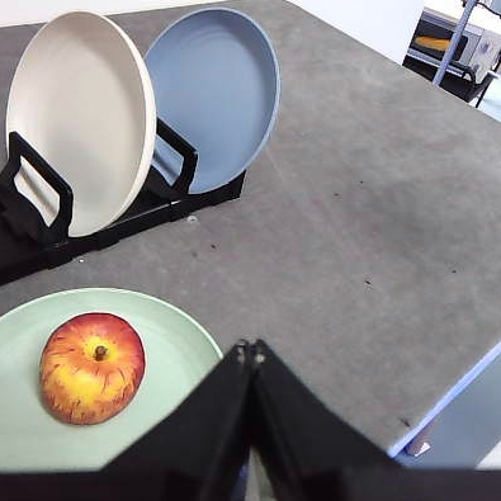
(1) In a left-to-right scan of the image, is the apple met after or before the midpoint?
1. before
2. after
Solution: 1
(2) Hit the plate near [81, 90] sideways toward the nearest side edge of the frame. Which way is that, left or right?
1. left
2. right
Solution: 1
